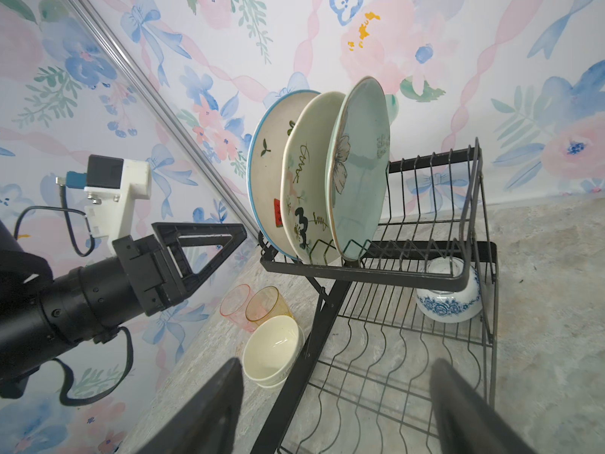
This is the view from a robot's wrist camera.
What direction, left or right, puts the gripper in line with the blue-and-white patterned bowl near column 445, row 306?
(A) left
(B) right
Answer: (B) right
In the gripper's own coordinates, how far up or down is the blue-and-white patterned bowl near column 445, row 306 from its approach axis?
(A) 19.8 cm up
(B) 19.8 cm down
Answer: (B) 19.8 cm down
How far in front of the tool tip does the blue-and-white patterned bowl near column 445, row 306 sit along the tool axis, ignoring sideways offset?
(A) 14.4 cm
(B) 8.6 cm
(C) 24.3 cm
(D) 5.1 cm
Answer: (C) 24.3 cm
